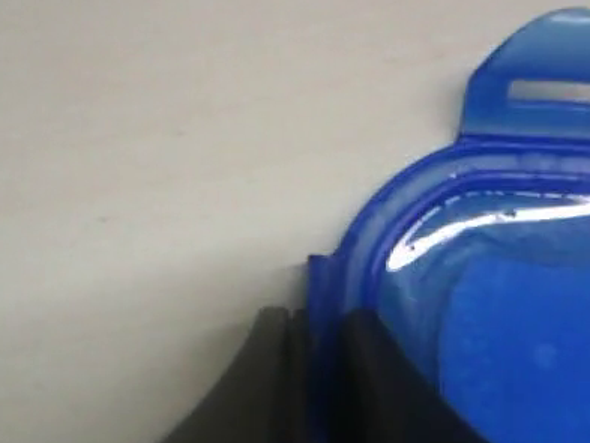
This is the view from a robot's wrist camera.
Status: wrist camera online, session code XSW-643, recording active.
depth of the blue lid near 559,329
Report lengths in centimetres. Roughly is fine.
Roughly 13 centimetres from the viewpoint.
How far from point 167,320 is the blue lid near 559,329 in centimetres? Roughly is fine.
About 7 centimetres, straight-line.
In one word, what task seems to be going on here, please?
Grasping
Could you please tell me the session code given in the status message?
The session code is XSW-643.
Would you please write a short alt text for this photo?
Dark gripper fingers at the edge of a shiny, translucent blue plastic item with a slotted tab, on a pale surface.
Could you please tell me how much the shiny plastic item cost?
The photo can't show that.
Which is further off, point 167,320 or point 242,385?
Point 167,320, by depth.
